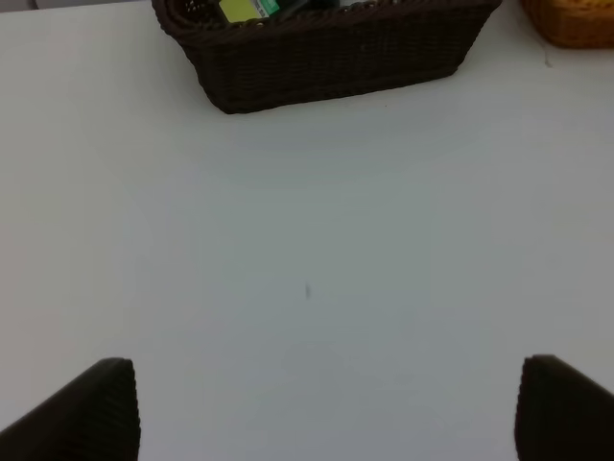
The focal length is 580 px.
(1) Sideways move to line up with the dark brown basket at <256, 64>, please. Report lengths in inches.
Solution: Left 1.8 in
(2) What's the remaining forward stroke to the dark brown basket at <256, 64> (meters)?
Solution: Roughly 0.390 m
